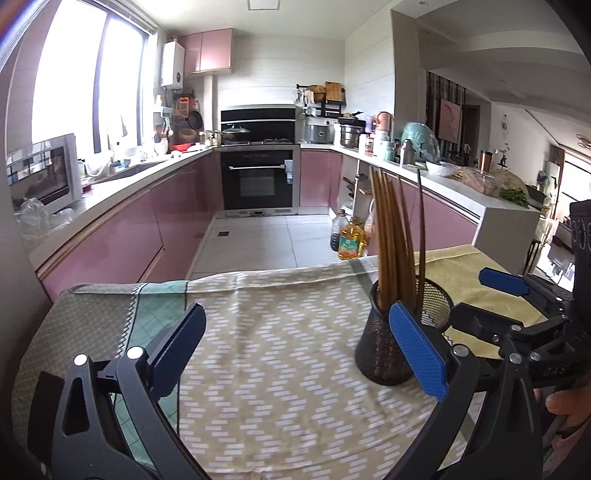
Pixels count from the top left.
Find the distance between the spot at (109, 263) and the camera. Looking through the camera, the spot at (109, 263) is about 56.0 centimetres away.
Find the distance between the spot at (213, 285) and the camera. Looking through the camera, the spot at (213, 285) is about 32.4 centimetres away.
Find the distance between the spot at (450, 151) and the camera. Looking through the camera, the spot at (450, 151) is about 299.3 centimetres away.
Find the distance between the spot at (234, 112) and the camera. Looking through the camera, the spot at (234, 112) is about 230.2 centimetres away.
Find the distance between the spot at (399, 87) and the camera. Looking through the camera, the spot at (399, 87) is about 140.6 centimetres away.
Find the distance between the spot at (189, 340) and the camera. Looking through the camera, the spot at (189, 340) is about 8.8 centimetres away.
